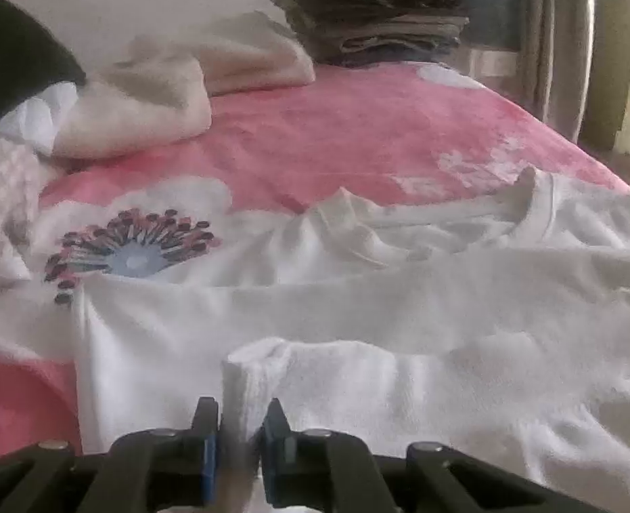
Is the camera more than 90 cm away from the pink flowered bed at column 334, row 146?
no
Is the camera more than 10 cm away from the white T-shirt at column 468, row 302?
yes
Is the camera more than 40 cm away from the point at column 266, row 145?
yes
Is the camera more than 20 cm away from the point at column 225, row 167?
yes
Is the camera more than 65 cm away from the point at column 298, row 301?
no
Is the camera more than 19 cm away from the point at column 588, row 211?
yes
